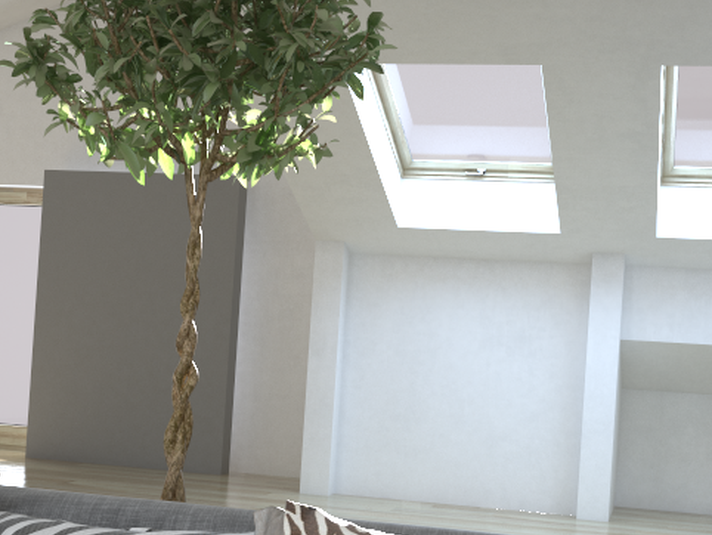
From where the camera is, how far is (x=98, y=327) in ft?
32.8

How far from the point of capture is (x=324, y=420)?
8820mm

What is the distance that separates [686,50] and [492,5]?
97 centimetres

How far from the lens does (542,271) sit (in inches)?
343

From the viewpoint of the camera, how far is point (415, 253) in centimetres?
889

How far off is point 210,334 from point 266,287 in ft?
1.95

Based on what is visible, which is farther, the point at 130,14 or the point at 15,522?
the point at 130,14

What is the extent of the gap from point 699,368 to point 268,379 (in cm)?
320

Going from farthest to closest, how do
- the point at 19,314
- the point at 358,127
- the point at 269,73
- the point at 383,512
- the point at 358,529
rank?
the point at 19,314 → the point at 383,512 → the point at 358,127 → the point at 269,73 → the point at 358,529

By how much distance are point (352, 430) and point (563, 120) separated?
9.39 ft

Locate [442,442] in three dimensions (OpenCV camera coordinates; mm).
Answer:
(581, 1181, 8793)

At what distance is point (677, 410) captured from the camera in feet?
30.4

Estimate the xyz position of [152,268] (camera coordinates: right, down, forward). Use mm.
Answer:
(-1543, 9, 9936)

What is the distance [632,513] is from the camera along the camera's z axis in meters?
8.93

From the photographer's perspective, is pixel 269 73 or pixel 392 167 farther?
pixel 392 167

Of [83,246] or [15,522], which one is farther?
[83,246]

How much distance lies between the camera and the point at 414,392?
29.1ft

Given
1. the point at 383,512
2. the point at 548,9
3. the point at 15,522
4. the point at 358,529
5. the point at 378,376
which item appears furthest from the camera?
the point at 378,376

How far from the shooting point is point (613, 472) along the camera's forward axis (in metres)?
8.80

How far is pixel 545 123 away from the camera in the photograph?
7913 millimetres

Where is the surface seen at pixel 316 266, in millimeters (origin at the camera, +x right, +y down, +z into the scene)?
(-267, -2, 8918)

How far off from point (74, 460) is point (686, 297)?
4.71 metres

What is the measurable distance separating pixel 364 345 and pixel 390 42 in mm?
2813
